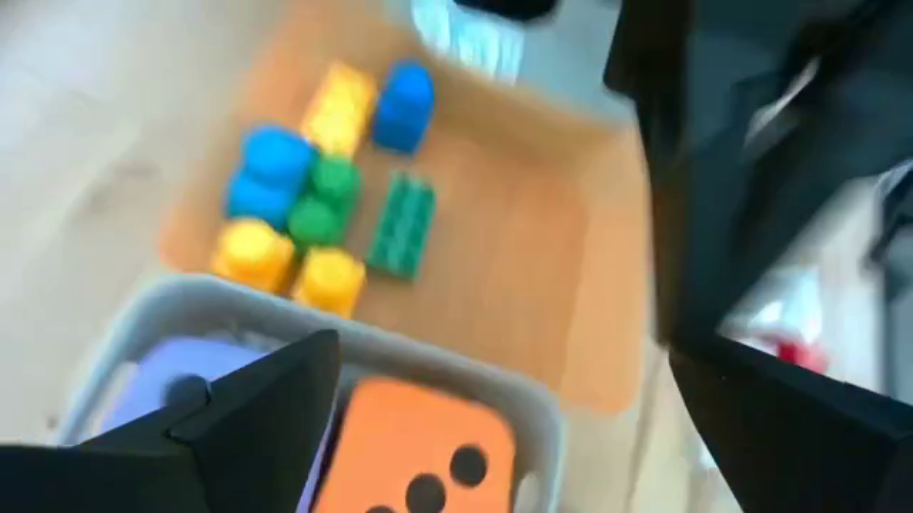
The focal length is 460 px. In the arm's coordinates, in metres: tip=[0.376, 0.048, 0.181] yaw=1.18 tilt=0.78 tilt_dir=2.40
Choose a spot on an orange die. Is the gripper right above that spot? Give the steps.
Orange die: at (414, 458)
Going straight down, the gripper lands at: (414, 383)
Gap right in the picture ≈ 0.000 m
Gap up in the picture ≈ -0.028 m
Picture right, in the arm's axes = (cos(yaw), sin(yaw)) = (cos(1.18), sin(1.18)) = (0.381, 0.925)
Picture up, in the arm's axes = (-sin(yaw), cos(yaw)) = (-0.925, 0.381)
Move = gap right × picture right + gap up × picture up = 0.000 × (0.381, 0.925) + (-0.028) × (-0.925, 0.381) = (0.026, -0.011) m
New position = tip + move = (0.376, 0.048) + (0.026, -0.011) = (0.402, 0.037) m
Distance to move = √(0.026² + (-0.011)²) = 0.028 m
Lined up (within 0.02 m)? 0.028 ≥ 0.02, so no
